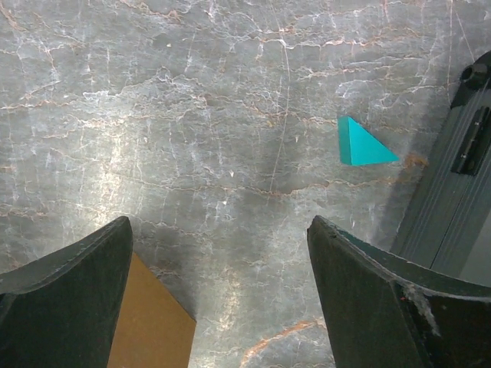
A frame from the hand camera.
Q1. What distance separates the teal block from the camera (millimetres)?
A1. 233

Q2. Horizontal alignment with the teal block requires moving which way, left or right?
A2. right

